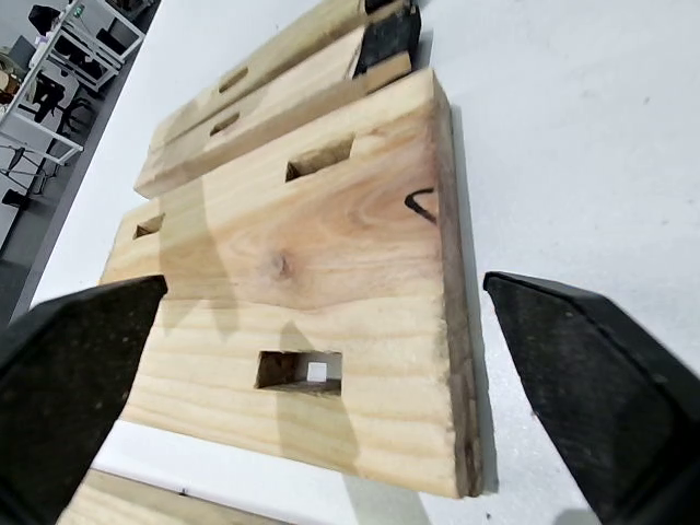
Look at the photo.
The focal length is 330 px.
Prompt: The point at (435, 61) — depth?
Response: 0.174 metres

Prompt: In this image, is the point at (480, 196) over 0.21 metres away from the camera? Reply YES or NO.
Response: NO

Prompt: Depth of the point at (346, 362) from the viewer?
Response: 0.109 metres

